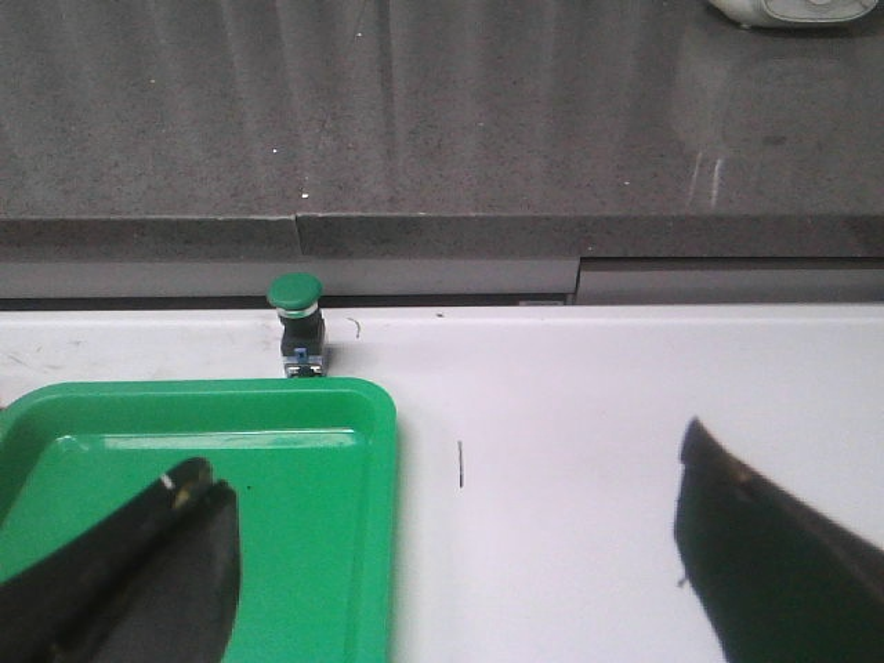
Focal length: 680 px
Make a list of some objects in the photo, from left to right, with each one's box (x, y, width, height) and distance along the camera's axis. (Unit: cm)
green plastic tray: [0, 378, 395, 285]; 45.0 cm
black bottle with green cap: [267, 272, 58, 105]; 47.5 cm

